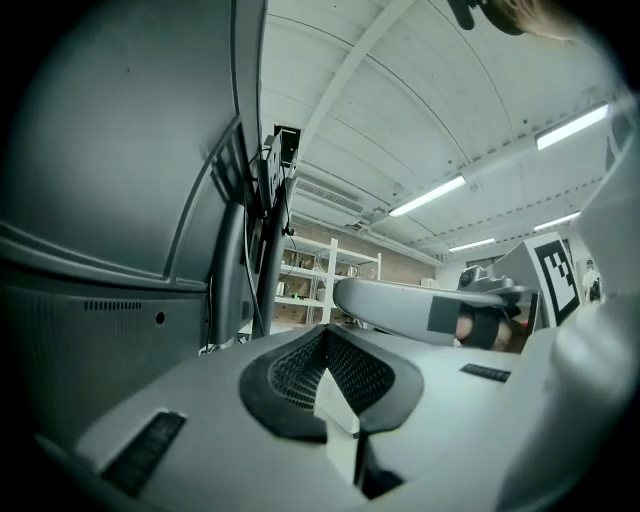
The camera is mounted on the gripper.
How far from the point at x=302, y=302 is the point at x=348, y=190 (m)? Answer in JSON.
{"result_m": 1.97}

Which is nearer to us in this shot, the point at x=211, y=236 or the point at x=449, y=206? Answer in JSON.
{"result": "point at x=211, y=236"}

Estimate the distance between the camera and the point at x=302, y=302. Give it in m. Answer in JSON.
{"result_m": 1.92}

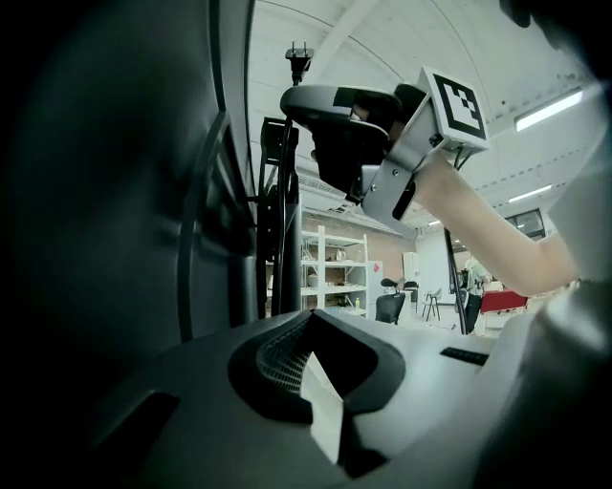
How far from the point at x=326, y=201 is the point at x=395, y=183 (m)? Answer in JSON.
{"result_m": 2.72}

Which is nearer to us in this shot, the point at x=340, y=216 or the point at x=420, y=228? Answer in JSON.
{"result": "point at x=340, y=216"}

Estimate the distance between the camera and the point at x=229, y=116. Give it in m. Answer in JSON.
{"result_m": 0.13}

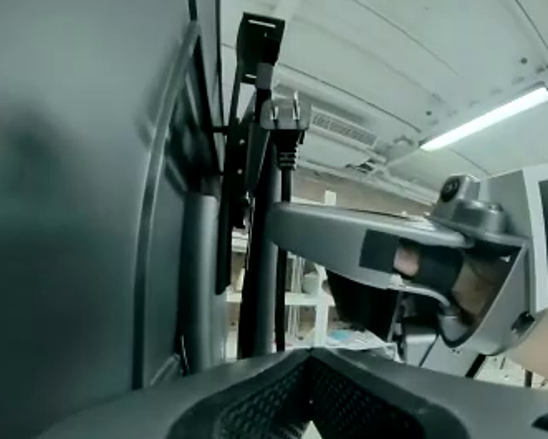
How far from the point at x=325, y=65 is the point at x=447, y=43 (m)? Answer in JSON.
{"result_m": 0.97}

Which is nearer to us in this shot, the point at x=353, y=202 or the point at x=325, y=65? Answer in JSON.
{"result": "point at x=325, y=65"}

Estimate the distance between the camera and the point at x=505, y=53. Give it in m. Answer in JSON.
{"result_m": 1.24}

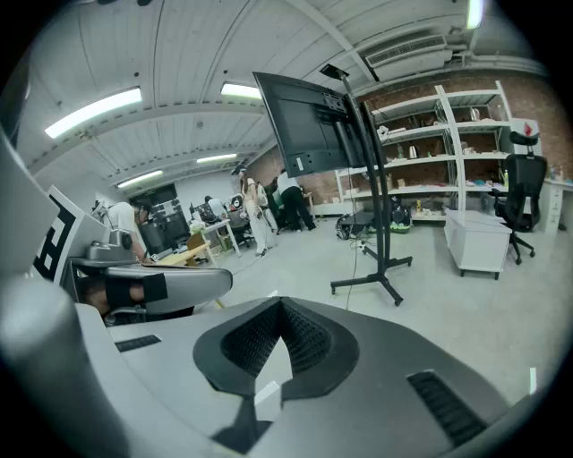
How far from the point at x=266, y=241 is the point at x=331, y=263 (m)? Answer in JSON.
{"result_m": 1.29}

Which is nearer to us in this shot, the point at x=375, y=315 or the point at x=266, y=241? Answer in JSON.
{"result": "point at x=375, y=315"}

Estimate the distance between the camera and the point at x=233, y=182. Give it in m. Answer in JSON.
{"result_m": 5.18}

